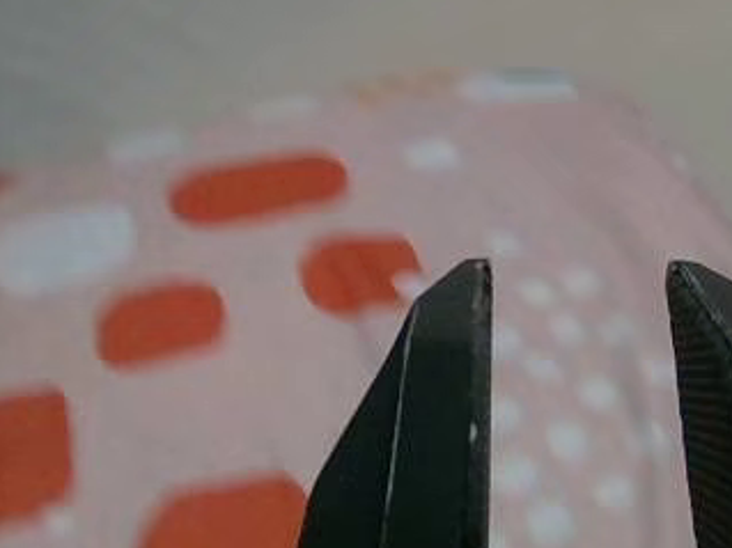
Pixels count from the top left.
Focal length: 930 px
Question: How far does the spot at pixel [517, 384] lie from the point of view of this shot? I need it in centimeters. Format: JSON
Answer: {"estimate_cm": 33.0}

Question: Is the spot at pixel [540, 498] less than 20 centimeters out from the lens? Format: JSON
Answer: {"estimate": false}

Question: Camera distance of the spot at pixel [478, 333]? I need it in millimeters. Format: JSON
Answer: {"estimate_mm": 92}

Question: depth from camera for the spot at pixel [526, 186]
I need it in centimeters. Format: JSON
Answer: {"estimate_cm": 39.5}

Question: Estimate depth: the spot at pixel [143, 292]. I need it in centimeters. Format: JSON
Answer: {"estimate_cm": 36.4}

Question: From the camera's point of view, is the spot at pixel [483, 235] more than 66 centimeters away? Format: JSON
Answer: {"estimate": false}

